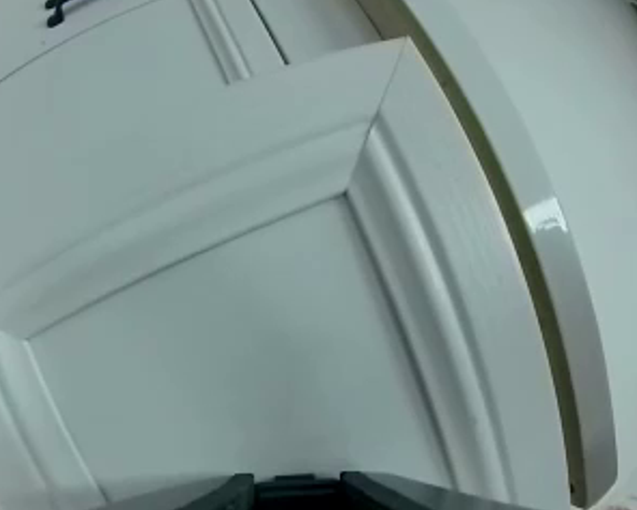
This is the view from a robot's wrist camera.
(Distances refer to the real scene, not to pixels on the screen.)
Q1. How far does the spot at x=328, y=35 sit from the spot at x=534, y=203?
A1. about 0.223 metres

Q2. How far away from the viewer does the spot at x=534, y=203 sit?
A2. about 0.235 metres

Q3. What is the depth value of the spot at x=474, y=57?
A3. about 0.249 metres

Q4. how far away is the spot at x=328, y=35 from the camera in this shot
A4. about 0.279 metres

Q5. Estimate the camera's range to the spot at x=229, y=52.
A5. about 0.265 metres

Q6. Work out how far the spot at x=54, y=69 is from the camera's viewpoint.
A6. about 0.243 metres

